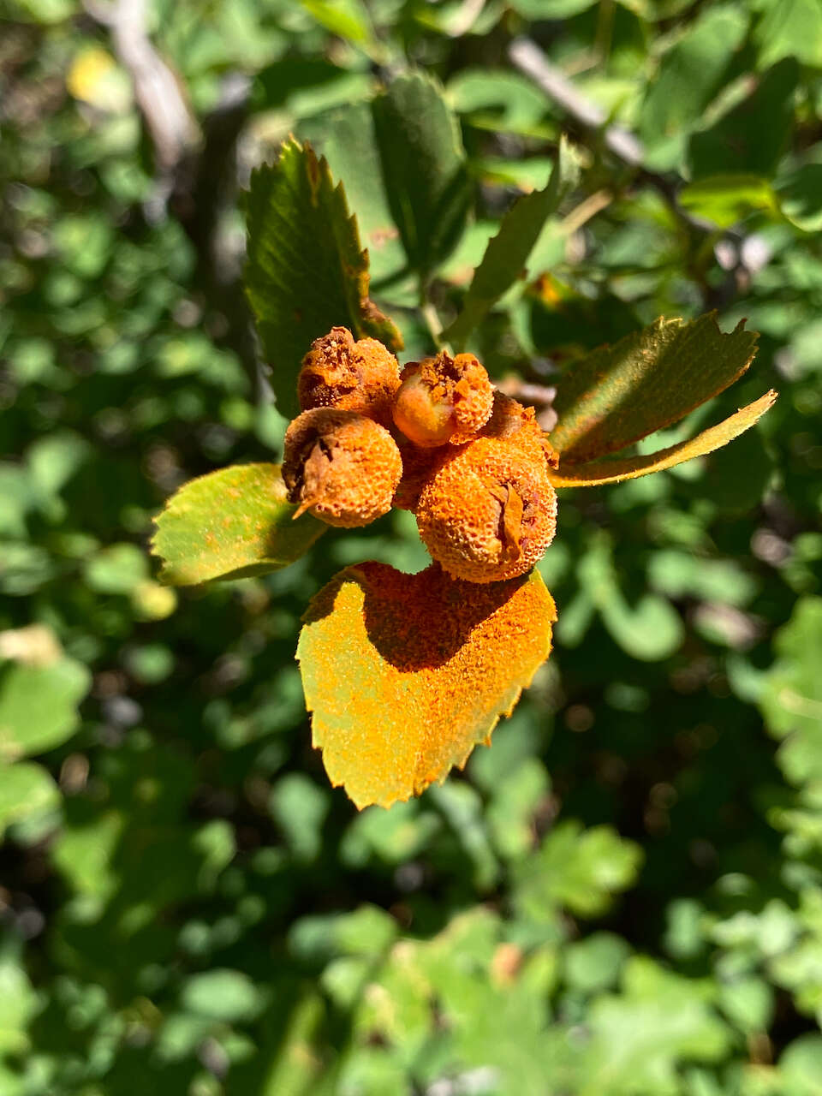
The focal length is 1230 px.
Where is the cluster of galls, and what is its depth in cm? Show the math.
Position in the image: (421, 455)
Endpoints: (298, 384), (552, 529)
Apparent size = √((552 - 298)² + (529 - 384)²) = 292 px
Real size ≈ 2.1 cm
Distance from the camera = focal length · real size / apparent size = 1230 · 2.1 / 292 = 8.8 cm
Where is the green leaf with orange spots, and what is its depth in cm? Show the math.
Position in the image: (306, 265)
Endpoints: (293, 138), (297, 410)
Apparent size = √((297 - 293)² + (410 - 138)²) = 272 px
Real size ≈ 2.3 cm
Distance from the camera = focal length · real size / apparent size = 1230 · 2.3 / 272 = 10.4 cm
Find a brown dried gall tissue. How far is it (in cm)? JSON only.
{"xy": [340, 466], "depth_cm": 8.6}
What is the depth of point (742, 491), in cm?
13.6
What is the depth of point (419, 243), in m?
0.121
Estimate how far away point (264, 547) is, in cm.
9.7
